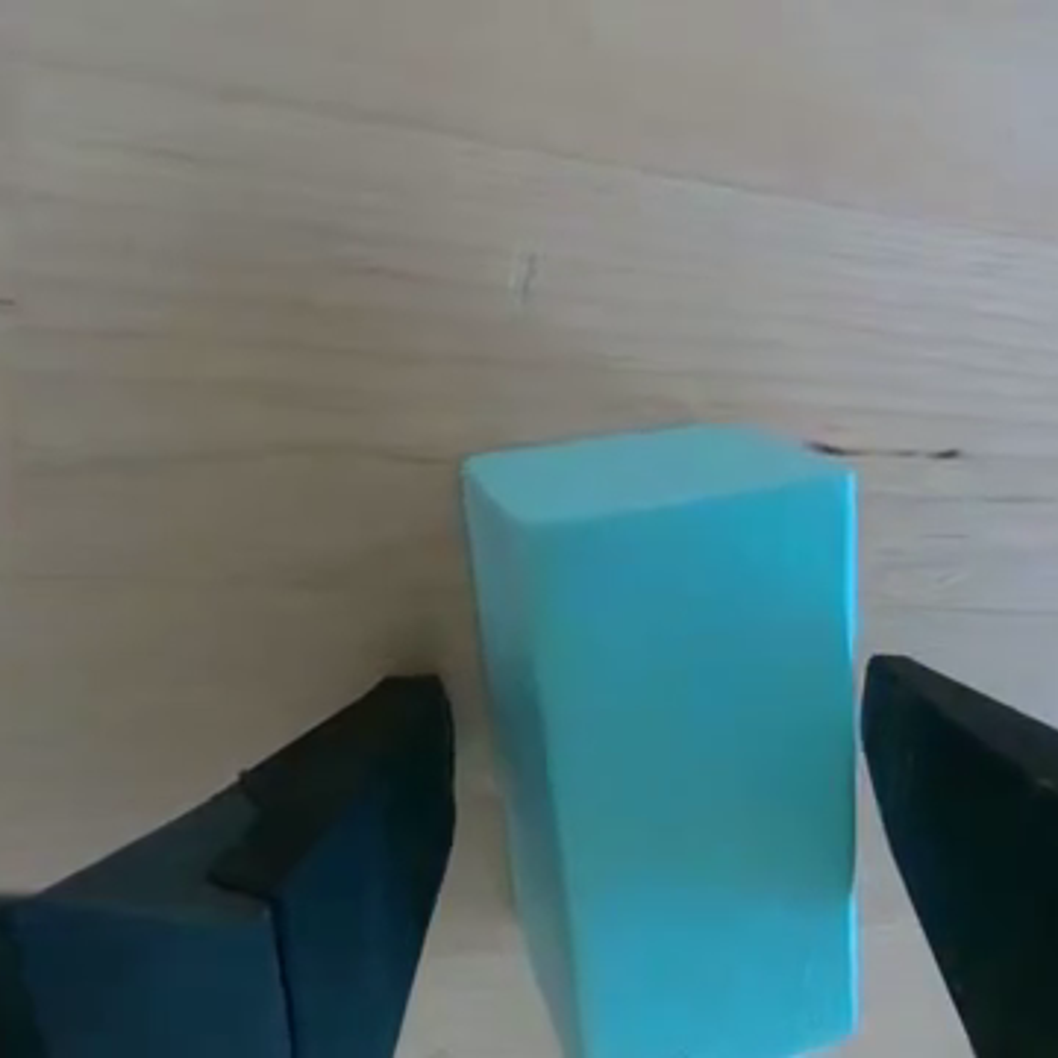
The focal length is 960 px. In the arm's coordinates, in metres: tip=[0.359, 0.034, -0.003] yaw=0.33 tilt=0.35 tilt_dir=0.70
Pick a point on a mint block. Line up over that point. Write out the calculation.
Mint block: at (668, 706)
Spot straight below the gripper: (642, 706)
Gap right in the image ≈ -0.008 m (measured in the arm's xy plane; from this camera angle, the point appears right of the landing spot)
Gap up in the image ≈ 0.010 m
Image right, in the arm's axes = (cos(yaw), sin(yaw)) = (cos(0.33), sin(0.33)) = (0.946, 0.324)
Image up, in the arm's axes = (-sin(yaw), cos(yaw)) = (-0.324, 0.946)
Move = gap right · image right + gap up · image up = -0.008 · (0.946, 0.324) + 0.010 · (-0.324, 0.946) = (-0.011, 0.007) m
Target = tip + move = (0.359, 0.034) + (-0.011, 0.007) = (0.348, 0.041) m
Length of the move = √((-0.011)² + 0.007²) = 0.013 m
Lined up before moving (within 0.02 m)? 0.013 < 0.02, so yes
